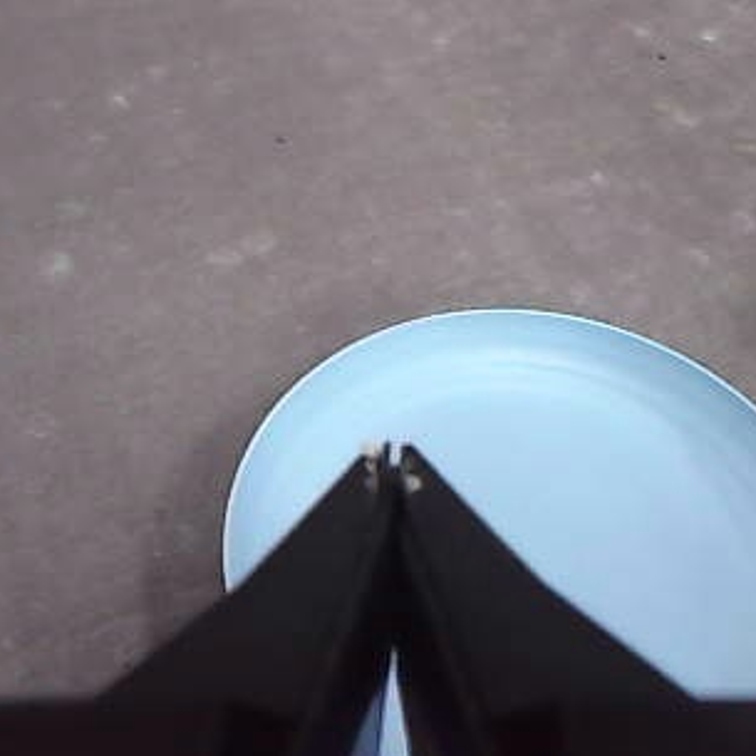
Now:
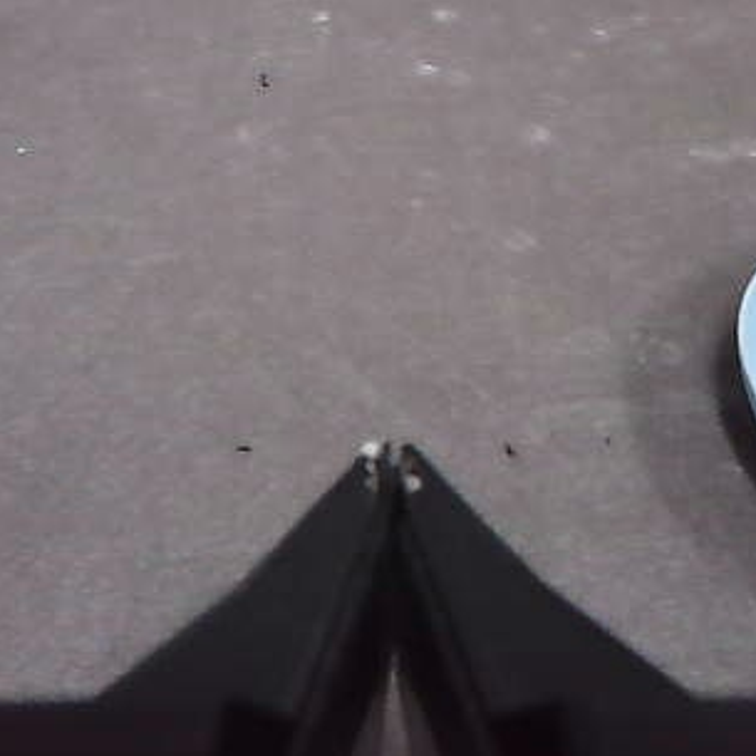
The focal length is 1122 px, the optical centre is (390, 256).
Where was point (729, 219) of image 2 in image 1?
[241, 342]
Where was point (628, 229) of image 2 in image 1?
[146, 380]
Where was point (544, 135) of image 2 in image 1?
[63, 264]
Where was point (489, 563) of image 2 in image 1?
on the gripper
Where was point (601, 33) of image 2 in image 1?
[118, 100]
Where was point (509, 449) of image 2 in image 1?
hidden
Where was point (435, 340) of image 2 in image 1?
out of view
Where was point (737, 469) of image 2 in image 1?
hidden
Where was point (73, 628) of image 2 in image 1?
out of view
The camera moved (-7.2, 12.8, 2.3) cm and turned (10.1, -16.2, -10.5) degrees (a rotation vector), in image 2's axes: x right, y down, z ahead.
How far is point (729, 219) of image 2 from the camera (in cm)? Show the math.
In image 1: (241, 342)
Lens distortion: small
Without the rotation = (241, 342) rotated by (-10.1, 16.2, 10.5) degrees = (527, 546)
Parallax in y = 546 - 219 = 327 px
Pixels from centre = 546 - 256 = 290 px
Depth = (focal length * move down - pixels from centre * move ahead) / parallax = (1122 * 12.8 - 290 * 2.3) / 327 = (14361.6 - 667) / 327 = 13694.6 / 327 = 41.9 cm
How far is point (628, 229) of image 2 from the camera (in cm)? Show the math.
In image 1: (146, 380)
Lens distortion: small
Without the rotation = (146, 380) rotated by (-10.1, 16.2, 10.5) degrees = (426, 562)
Parallax in y = 562 - 229 = 333 px
Pixels from centre = 562 - 256 = 306 px
Depth = (focal length * move down - pixels from centre * move ahead) / parallax = (1122 * 12.8 - 306 * 2.3) / 333 = (14361.6 - 703.8) / 333 = 13657.8 / 333 = 41.0 cm
